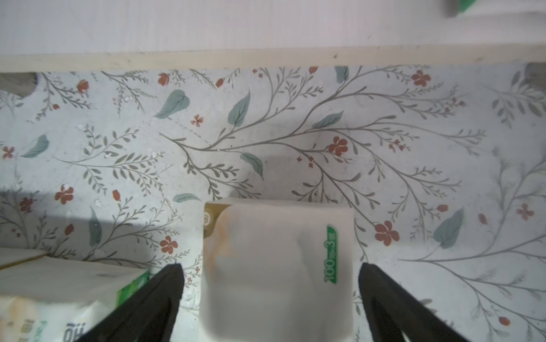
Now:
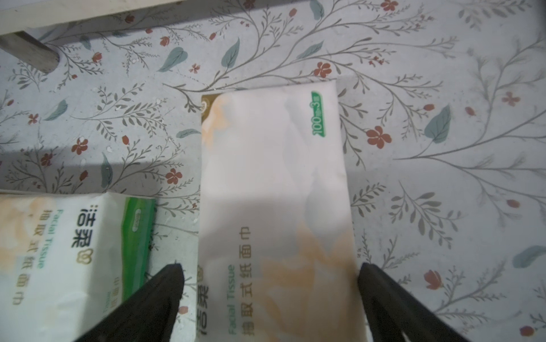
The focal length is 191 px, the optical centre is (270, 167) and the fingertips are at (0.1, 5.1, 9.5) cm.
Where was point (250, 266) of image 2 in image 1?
out of view
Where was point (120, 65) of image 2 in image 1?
[111, 101]
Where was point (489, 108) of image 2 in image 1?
[502, 219]
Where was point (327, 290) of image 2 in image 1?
out of view
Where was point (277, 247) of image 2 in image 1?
out of view
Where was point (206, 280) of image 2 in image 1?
out of view
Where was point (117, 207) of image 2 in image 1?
[107, 309]
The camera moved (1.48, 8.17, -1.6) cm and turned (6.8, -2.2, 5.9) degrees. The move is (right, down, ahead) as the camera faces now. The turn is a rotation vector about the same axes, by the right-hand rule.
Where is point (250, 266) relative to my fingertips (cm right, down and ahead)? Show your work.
Match in image 1: out of view, so can't triangulate
Estimated depth ≈ 10.0 cm
Right of the camera ≈ -1.1 cm
Down from the camera ≈ 4.8 cm
From the fingertips = (right, down, depth) − fingertips = (-1.1, 4.8, 10.0) − (0.1, 5.1, 9.5) = (-1.2, -0.3, 0.5) cm
Between the fingers? maybe
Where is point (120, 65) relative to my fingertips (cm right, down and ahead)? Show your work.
Match in image 1: (111, 101)
Lens distortion: small
Corrected for the turn = (111, 101) rotated by (-6.8, 2.2, -5.9) degrees = (123, 142)
Disparity in y = 142 − 65 = 77 px
Pixels from centre = 142 − 167 = -25 px
Depth = (focal length × move down − pixels from centre × move ahead) / disparity = (191 × 8.17 − (-25) × (-1.6)) / 77 = (1560.47 − 40) / 77 = 1520.47 / 77 = 19.7 cm
Right of the camera ≈ -15.5 cm
Down from the camera ≈ -9.8 cm
From the fingertips = (right, down, depth) − fingertips = (-15.5, -9.8, 19.7) − (0.1, 5.1, 9.5) = (-15.6, -14.9, 10.2) cm
Between the fingers? no
